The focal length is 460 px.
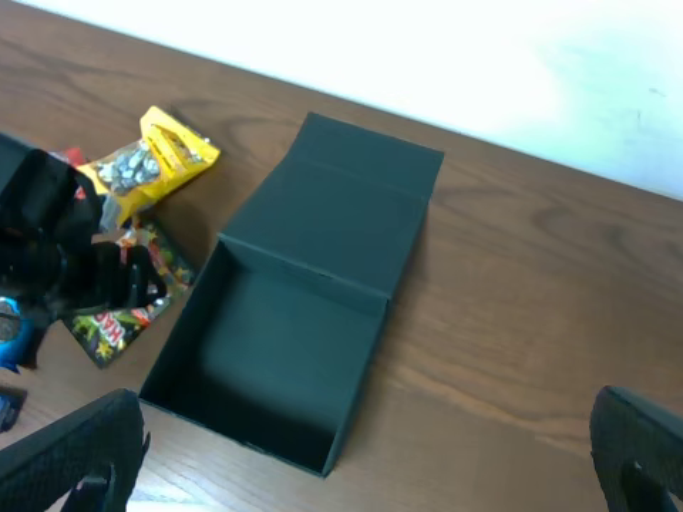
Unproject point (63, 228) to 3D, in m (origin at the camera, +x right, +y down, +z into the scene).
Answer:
(-0.245, -0.025, 0.415)

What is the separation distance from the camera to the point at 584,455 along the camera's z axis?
0.48 m

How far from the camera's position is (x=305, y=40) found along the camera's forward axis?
2.037 ft

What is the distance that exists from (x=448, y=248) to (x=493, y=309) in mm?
92

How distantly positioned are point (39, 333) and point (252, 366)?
260mm

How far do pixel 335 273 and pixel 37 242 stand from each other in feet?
0.87

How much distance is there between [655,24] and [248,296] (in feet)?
1.69

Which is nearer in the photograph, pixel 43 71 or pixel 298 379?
pixel 298 379

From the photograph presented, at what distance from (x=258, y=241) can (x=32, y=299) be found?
0.688ft

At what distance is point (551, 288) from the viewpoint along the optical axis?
553 mm

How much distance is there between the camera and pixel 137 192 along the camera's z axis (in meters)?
0.58

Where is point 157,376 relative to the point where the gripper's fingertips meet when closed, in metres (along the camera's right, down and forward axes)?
(-0.189, 0.087, 0.376)

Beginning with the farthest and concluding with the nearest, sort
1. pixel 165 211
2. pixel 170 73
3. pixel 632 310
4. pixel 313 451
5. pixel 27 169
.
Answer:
pixel 170 73 > pixel 165 211 > pixel 632 310 > pixel 313 451 > pixel 27 169

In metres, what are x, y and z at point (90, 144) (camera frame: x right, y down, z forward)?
(-0.351, -0.157, 0.657)

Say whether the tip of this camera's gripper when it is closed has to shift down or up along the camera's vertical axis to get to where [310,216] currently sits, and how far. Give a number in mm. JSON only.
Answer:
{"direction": "up", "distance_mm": 80}

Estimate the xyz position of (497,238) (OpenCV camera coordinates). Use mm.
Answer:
(199, -23, 580)

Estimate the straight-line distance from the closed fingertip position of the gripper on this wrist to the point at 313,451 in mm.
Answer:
439

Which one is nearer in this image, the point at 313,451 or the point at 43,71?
the point at 313,451

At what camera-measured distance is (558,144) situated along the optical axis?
23.72 inches

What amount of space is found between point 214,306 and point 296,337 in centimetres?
10.3

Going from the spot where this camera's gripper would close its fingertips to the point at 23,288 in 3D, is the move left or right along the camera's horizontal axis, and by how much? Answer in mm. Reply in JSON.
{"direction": "left", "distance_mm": 263}

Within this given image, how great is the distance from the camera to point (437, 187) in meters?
0.61

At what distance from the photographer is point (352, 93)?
2.195ft

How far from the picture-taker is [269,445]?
50.1cm

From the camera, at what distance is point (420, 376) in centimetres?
52.2

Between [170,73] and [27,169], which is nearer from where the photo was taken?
[27,169]

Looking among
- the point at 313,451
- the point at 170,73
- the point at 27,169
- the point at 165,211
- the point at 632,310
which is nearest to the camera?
the point at 27,169
